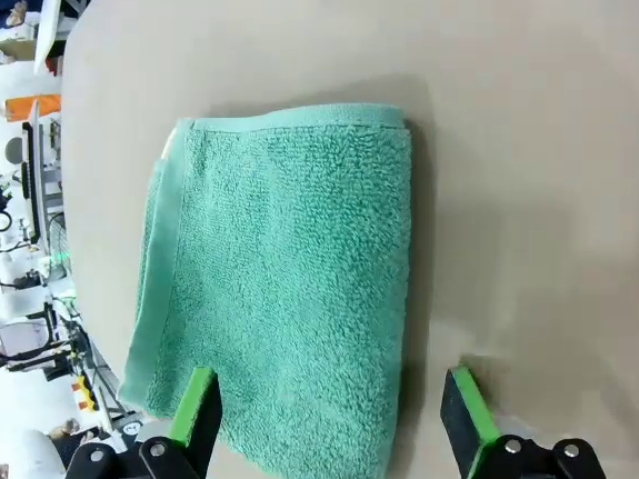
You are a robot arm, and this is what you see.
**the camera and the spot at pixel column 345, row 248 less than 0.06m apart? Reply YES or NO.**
NO

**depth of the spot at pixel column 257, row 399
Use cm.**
Close to 18.2cm.

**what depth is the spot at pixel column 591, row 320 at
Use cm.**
The spot at pixel column 591, row 320 sits about 10.1cm away.

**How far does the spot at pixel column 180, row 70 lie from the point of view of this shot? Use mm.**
258mm or so.

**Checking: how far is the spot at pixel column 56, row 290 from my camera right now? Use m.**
Somewhere near 1.543m.

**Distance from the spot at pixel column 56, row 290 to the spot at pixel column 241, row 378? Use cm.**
It's about 178.5cm.

